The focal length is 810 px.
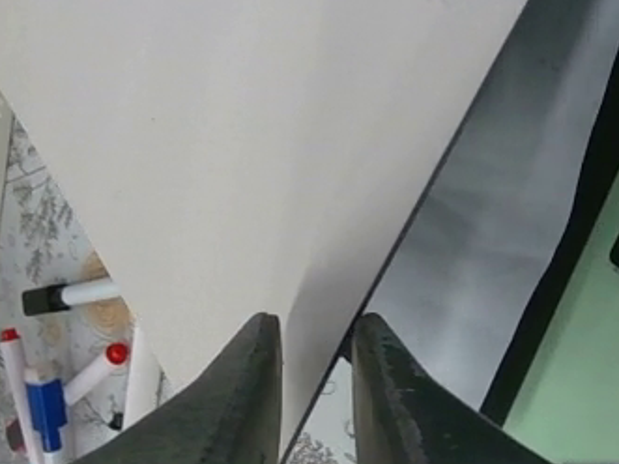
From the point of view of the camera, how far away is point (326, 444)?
283 mm

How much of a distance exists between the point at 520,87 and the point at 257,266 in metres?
0.094

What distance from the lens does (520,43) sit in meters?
0.220

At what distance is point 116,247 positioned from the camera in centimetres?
24.0

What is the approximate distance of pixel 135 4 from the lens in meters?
0.239

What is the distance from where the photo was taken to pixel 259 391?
0.107 meters

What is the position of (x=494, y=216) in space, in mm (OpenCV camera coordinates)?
(52, -5, 228)

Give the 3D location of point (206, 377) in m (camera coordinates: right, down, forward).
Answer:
(-0.014, 0.019, 0.109)

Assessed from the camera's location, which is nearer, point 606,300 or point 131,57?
point 606,300

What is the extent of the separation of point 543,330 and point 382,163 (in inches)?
3.72

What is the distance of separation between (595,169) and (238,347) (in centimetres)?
12.2

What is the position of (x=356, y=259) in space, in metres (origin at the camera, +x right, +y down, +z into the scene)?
(0.009, 0.005, 0.151)

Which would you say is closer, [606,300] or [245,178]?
[245,178]

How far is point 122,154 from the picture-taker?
0.241 metres

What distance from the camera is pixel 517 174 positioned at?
0.731ft

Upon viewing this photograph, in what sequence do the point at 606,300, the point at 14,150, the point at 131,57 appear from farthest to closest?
the point at 14,150
the point at 131,57
the point at 606,300

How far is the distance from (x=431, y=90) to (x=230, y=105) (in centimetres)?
6.6

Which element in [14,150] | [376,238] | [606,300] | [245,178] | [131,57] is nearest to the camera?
[376,238]

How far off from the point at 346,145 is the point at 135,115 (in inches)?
3.85

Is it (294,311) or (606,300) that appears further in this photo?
(606,300)

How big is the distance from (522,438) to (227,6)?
0.462ft

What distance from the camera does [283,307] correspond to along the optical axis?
0.554 feet

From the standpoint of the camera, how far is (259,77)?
0.604 feet
